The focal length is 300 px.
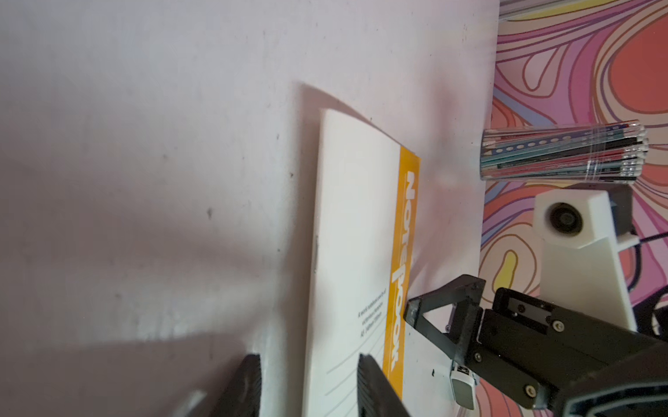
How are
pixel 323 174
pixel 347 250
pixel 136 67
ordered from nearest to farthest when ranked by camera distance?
pixel 136 67 → pixel 323 174 → pixel 347 250

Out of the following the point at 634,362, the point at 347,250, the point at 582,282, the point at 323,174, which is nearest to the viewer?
the point at 323,174

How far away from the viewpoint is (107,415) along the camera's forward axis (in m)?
0.059

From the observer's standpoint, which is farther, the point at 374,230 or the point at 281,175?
the point at 374,230

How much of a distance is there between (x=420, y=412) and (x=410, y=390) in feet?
0.186

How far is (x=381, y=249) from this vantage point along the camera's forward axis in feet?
0.545

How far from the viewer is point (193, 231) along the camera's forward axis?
0.237 feet

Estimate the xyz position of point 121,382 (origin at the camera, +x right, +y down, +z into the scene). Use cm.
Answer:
(-4.7, 3.6, 6.1)

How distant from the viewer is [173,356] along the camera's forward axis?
0.234ft

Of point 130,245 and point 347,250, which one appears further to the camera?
point 347,250

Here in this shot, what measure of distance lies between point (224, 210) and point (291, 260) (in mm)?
35

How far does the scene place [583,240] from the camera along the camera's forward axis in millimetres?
199

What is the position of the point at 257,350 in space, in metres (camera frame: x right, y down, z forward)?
(-0.026, 0.045, 0.097)

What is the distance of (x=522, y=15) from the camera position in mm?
639

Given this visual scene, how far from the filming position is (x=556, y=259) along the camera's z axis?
222 mm

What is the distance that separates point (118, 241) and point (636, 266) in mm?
748

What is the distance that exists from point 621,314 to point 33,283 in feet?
0.910

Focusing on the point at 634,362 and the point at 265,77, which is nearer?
the point at 265,77

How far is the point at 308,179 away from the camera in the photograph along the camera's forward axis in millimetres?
109

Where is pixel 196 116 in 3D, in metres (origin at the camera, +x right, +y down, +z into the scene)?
(-0.034, -0.021, 0.069)

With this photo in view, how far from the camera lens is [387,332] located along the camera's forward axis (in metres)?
0.190

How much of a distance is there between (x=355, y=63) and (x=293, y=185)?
2.52 inches

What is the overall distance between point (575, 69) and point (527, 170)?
0.264m
